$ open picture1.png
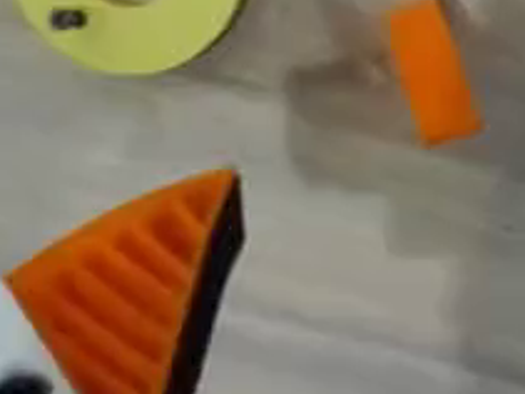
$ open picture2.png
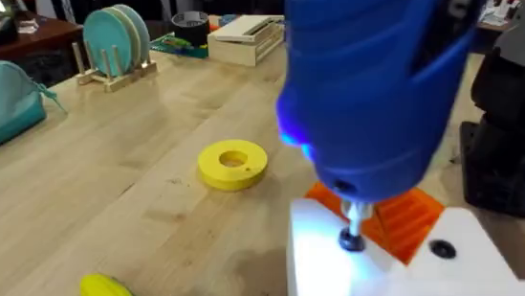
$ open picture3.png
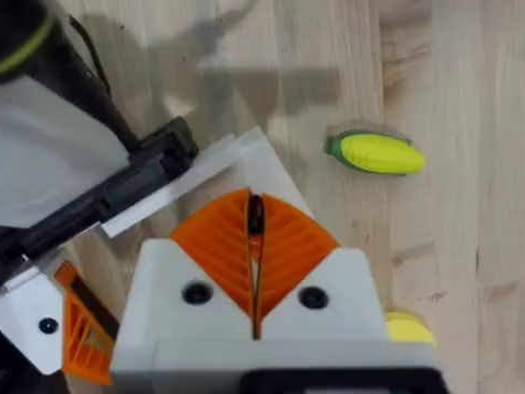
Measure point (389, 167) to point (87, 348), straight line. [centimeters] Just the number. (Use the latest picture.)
27.9
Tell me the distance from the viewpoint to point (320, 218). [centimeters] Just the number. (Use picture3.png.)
40.1
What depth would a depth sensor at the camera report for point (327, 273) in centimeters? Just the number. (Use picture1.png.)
40.1
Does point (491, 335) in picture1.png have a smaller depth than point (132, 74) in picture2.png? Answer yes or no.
yes
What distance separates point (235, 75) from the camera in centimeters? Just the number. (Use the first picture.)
38.1
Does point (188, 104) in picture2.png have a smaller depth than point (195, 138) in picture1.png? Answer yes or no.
no
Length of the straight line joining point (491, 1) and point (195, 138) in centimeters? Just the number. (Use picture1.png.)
13.6
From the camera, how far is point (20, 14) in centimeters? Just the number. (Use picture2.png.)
137.5
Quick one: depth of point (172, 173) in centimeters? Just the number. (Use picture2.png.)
45.4
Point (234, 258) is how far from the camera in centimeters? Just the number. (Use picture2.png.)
34.5
